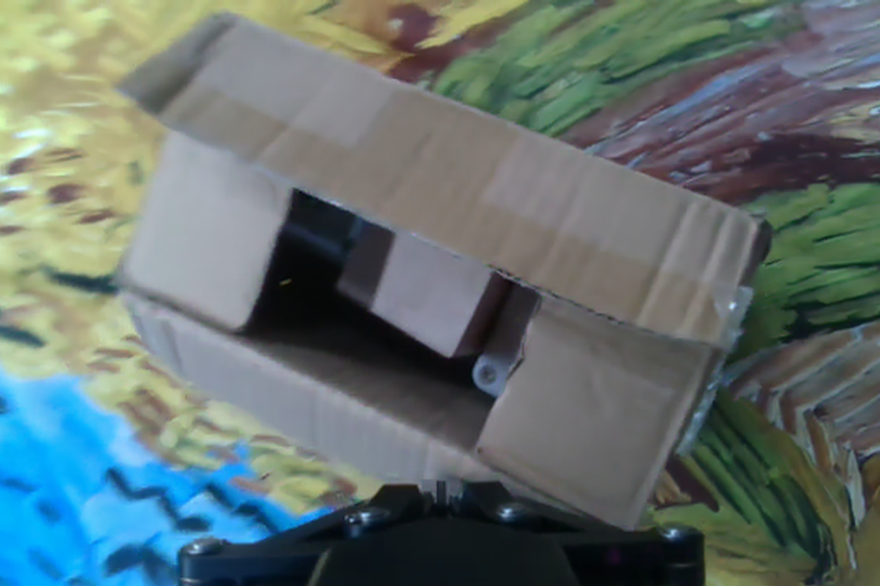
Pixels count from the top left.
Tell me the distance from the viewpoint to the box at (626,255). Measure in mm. 215 mm
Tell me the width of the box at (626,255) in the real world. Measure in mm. 131 mm
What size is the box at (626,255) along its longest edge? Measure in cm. 20.8 cm
